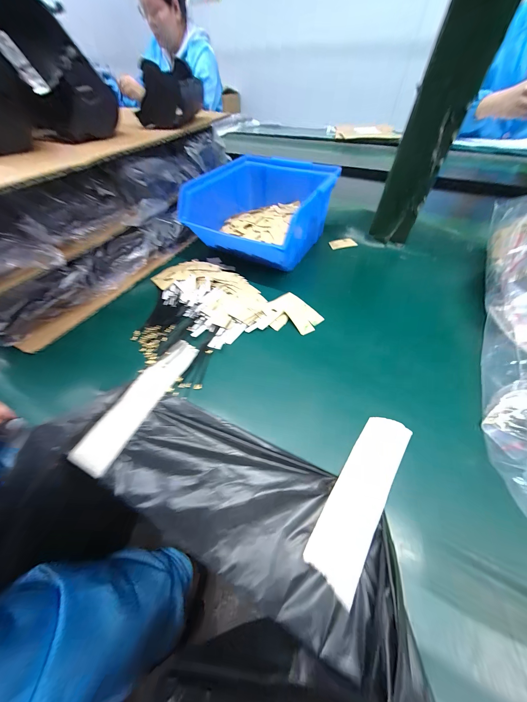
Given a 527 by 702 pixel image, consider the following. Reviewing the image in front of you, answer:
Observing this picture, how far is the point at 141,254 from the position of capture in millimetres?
230

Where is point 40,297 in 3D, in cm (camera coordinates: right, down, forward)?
(-18.0, -4.4, 17.9)

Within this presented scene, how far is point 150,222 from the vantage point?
0.734 ft

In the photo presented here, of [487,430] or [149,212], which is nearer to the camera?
[487,430]

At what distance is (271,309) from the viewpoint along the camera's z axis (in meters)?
0.19

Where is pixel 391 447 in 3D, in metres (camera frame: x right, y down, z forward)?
(0.074, 0.056, 0.128)

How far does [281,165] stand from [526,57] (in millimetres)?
1431

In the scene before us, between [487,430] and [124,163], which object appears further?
[124,163]

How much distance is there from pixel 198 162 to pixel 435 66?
8.39 inches

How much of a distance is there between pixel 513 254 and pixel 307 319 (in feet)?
0.57

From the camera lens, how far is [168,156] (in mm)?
208

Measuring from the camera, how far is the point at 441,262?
247 millimetres

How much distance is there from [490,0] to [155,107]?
9.83 inches

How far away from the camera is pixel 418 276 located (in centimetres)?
24.8

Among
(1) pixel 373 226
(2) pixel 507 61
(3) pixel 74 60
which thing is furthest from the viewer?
(2) pixel 507 61

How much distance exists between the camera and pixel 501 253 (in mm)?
194

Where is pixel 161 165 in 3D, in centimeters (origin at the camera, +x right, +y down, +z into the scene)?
(-9.5, -17.4, 20.8)

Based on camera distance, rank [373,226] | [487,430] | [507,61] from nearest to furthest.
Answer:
[487,430] → [373,226] → [507,61]

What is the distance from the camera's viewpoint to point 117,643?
0.640 ft

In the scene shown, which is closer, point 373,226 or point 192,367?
point 192,367

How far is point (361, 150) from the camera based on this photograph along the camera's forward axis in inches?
28.02

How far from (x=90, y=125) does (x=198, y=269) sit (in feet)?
0.45

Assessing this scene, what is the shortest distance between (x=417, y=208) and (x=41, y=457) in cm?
36.5
